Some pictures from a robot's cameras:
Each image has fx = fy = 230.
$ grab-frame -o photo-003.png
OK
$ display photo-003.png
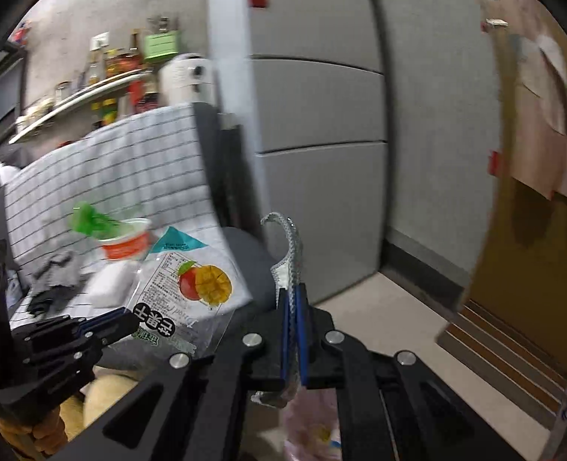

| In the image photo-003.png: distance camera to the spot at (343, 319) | 815 mm |
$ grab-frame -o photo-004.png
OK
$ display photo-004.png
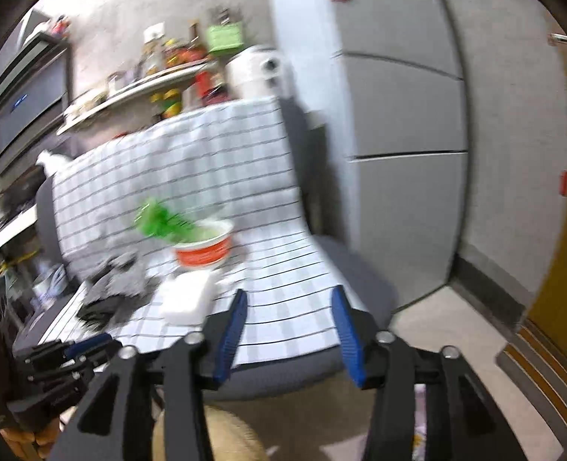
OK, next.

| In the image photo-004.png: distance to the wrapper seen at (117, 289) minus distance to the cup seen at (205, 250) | -102 mm |
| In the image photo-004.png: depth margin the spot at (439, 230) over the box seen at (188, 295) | 375 mm |
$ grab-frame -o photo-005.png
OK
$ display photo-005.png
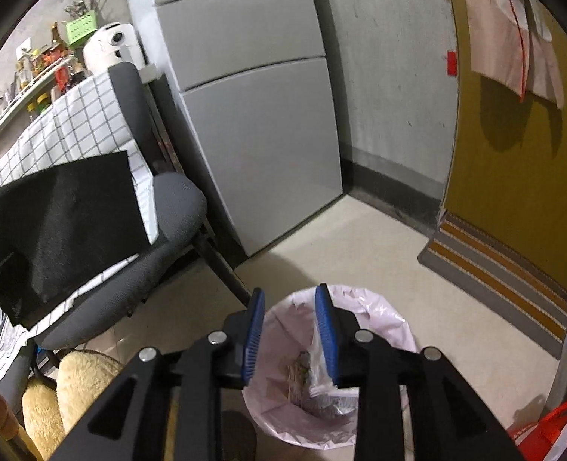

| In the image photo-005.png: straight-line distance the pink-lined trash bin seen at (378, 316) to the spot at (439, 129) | 609 mm |
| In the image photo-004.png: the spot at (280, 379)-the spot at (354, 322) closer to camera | the spot at (354, 322) |
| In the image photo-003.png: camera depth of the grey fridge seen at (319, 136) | 627 mm |
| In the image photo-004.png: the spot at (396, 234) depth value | 637 mm |
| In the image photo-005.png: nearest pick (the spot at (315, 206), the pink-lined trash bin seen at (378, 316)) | the pink-lined trash bin seen at (378, 316) |
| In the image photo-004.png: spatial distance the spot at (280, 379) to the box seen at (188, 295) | 181 mm |
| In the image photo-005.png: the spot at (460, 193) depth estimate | 585 mm |
